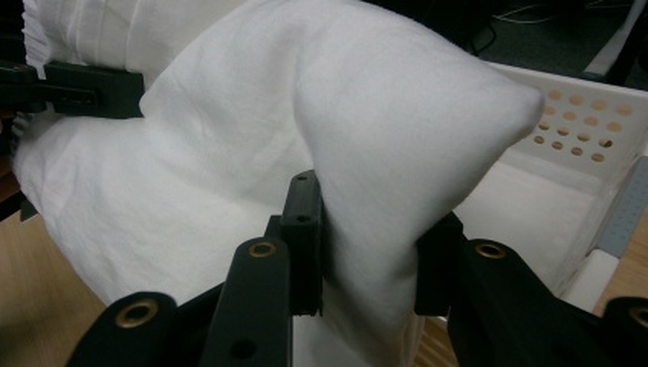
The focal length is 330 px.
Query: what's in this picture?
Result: a robot gripper is pinching a piece of white fabric next to a white plastic basket on a wooden surface.
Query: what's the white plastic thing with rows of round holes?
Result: it's a basket.
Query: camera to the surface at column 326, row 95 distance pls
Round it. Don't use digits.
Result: nine centimetres
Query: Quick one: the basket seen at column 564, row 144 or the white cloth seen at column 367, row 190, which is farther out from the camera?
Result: the basket
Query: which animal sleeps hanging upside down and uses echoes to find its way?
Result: a bat
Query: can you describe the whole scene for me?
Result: black gripper jaws in the foreground are holding a fold of white fabric, and another dark gripper seems to be holding it on the left. behind it on the right is a white plastic basket with round holes in its side. it all sits over a light wooden surface, with a dark floor and a cable in the background.
